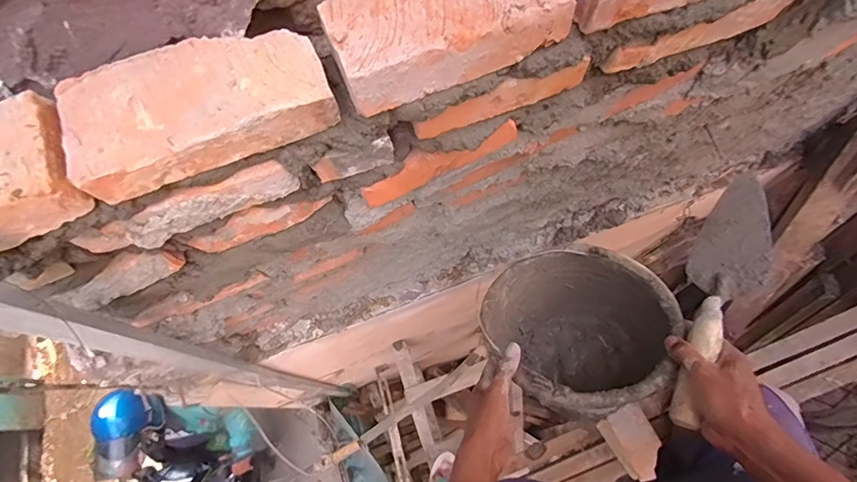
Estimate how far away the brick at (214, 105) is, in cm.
32.9
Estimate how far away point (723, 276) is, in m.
0.515
